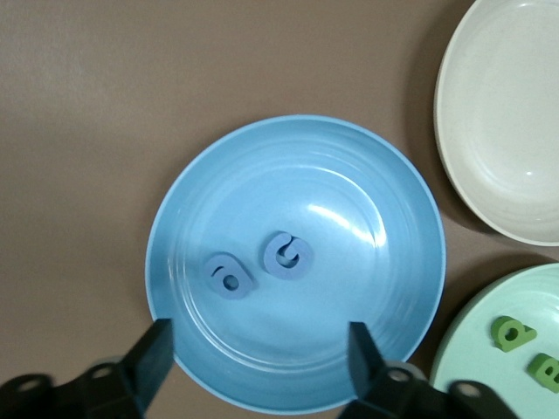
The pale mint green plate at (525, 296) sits 0.23 m from the gripper's fingertips.
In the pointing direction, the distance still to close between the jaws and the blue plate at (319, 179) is 0.08 m.
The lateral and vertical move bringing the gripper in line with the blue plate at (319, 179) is 0.04 m to the right and 0.08 m up.
